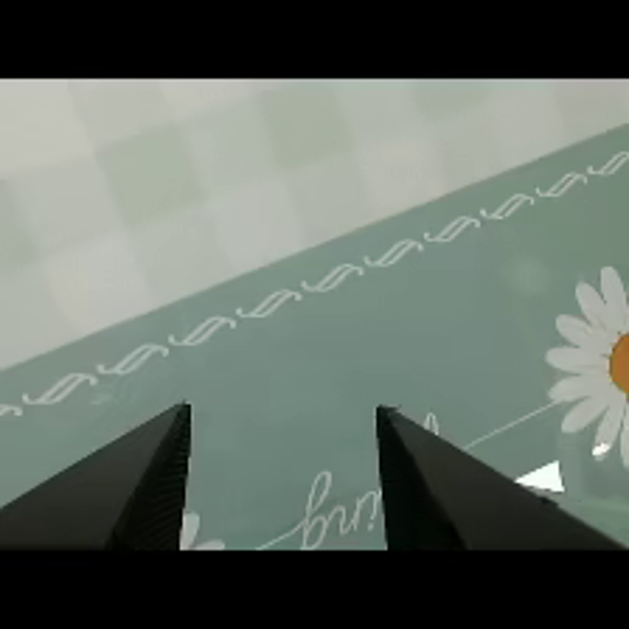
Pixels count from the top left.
> Give the 3D distance separating the point at (169, 374) and the point at (96, 240). No need to be exact.
roughly 7 cm
> The point at (540, 186) farther than the point at (169, 374) by? No need to be exact.
5 cm more distance.
> Does the point at (461, 200) lie farther from the camera than the point at (96, 240)? True or false?
True
